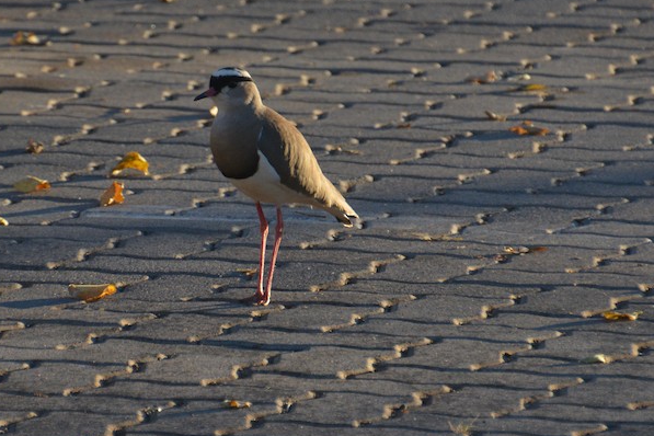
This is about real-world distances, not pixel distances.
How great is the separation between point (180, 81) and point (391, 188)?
3070 millimetres

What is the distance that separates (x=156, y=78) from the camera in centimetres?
1927

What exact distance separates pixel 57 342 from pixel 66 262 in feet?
5.12

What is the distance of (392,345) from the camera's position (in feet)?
43.3

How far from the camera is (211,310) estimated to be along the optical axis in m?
13.9

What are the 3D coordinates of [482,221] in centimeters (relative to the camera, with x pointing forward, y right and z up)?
(1558, 68, -2)

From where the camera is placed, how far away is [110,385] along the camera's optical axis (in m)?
12.5

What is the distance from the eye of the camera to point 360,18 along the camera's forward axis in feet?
69.8

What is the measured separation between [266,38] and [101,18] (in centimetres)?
124

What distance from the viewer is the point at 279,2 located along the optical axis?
71.6 feet

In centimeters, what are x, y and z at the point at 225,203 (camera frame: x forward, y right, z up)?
(1623, -46, 7)

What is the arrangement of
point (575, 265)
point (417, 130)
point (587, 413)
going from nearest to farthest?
1. point (587, 413)
2. point (575, 265)
3. point (417, 130)

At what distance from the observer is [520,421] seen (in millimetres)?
12026

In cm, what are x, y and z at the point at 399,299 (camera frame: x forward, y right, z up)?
(1404, 28, -32)

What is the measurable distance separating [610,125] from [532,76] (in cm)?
153

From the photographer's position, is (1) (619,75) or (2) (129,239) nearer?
(2) (129,239)

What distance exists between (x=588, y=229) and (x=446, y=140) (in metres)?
2.21

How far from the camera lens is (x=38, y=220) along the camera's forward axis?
1561 centimetres

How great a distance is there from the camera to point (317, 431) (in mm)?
11846

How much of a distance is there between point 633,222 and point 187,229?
194 cm

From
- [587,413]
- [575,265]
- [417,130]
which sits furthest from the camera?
[417,130]

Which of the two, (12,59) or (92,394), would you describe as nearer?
(92,394)

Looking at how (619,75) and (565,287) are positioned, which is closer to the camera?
(565,287)
